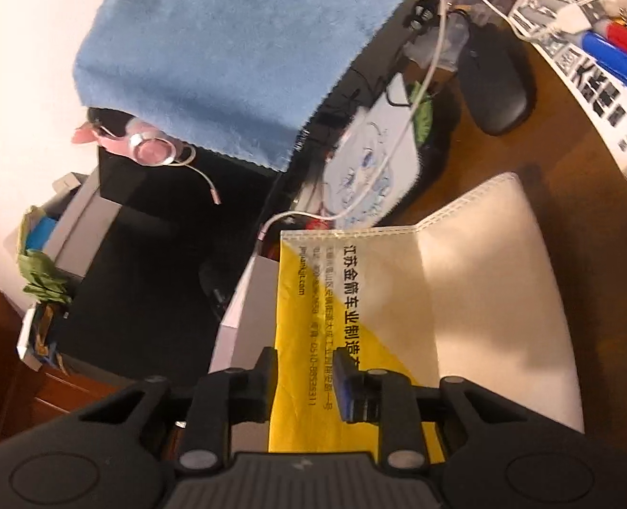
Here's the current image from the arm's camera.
The 3D distance between point (52, 87) and point (396, 497) comes to 89.8 cm.
The camera is separated from point (126, 344) by 56.1 cm.
The Euclidean distance from point (268, 0) to point (95, 168) measures 60.9 cm.
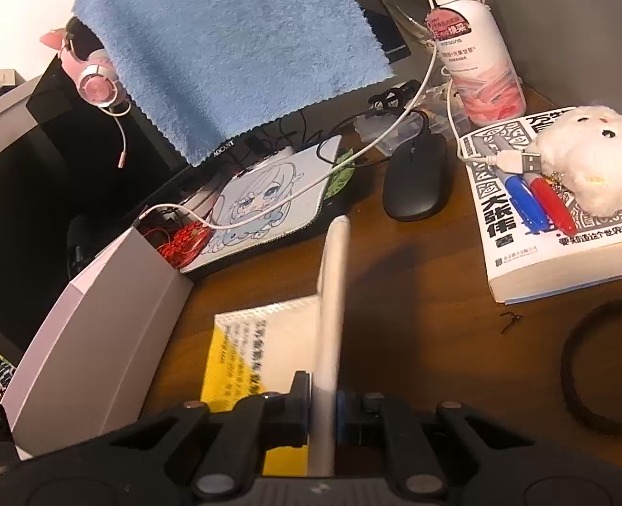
The 3D distance between point (382, 117) and point (258, 204) comes to 19.6 cm.
The camera is separated from point (382, 117) by 43.5 cm.
The Euclidean distance from point (211, 288) to point (163, 265) measures 7.2 cm.
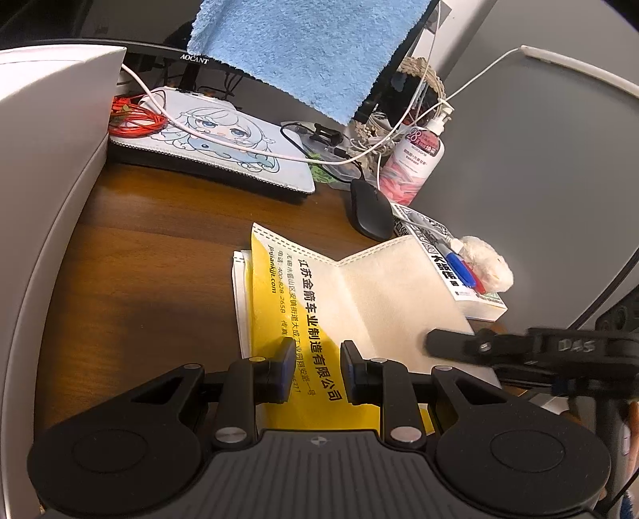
The 3D distance between point (333, 159) and point (143, 58) comes to 33.0 cm.
The camera is separated from point (92, 281) by 13.7 cm.
The Euclidean distance from point (221, 256) to point (92, 281) measures 9.5 cm.
